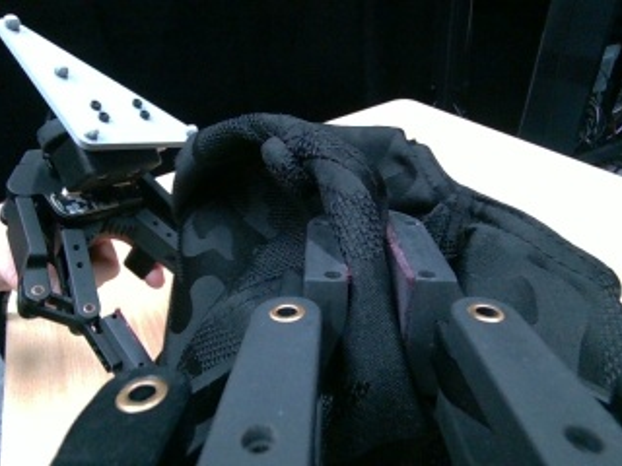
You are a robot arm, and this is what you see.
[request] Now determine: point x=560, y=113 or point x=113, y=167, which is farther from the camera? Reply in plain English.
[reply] Point x=560, y=113, I'd say.
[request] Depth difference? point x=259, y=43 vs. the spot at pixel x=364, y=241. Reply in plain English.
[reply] About 1.072 m further away.
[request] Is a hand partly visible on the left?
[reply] Yes, some fingers can be seen on the left.
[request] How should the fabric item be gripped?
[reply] Pinch a fold of it firmly but gently, and lift slowly so it doesn't slip or snag.
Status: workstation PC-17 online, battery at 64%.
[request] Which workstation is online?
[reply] PC-17
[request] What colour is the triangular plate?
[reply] The triangular plate is white.
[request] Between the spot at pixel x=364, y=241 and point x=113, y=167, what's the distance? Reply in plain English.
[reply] Approximately 0.186 m.
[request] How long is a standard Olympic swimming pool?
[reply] 50 metres
